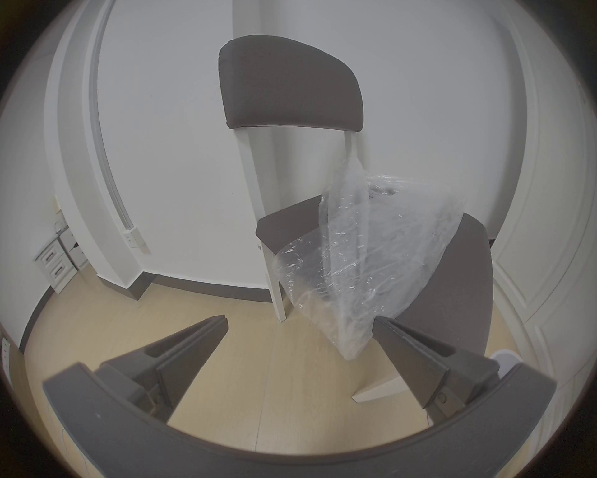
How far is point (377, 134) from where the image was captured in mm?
496

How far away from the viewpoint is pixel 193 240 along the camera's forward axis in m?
0.503

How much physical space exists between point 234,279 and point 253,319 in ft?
0.567

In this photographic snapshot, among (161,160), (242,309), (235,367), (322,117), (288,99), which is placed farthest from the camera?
(242,309)

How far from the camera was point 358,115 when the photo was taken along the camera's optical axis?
36.2 centimetres

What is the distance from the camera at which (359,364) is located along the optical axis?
1.343ft

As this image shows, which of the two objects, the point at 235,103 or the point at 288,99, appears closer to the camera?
the point at 235,103

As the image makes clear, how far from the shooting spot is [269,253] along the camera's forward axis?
0.376 m

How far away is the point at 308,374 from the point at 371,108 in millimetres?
920

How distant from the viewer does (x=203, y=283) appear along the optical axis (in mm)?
636

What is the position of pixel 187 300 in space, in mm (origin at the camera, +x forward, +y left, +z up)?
(654, 539, -293)

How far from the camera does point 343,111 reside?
1.060ft

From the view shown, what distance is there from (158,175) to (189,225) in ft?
0.630

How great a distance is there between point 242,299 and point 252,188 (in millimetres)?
537

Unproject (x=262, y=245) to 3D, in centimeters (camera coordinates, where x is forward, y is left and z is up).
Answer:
(35.1, 7.9, -1.3)

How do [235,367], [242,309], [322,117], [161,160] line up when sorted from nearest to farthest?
[322,117] < [161,160] < [235,367] < [242,309]

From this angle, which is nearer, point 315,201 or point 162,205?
point 315,201

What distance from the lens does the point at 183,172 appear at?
370mm

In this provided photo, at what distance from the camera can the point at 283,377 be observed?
40.0 cm

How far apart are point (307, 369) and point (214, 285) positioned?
1.602 feet

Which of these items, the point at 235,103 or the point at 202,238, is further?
the point at 202,238

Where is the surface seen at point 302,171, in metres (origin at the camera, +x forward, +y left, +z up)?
(0.604, -0.015, 0.272)

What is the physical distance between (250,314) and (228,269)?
208 millimetres
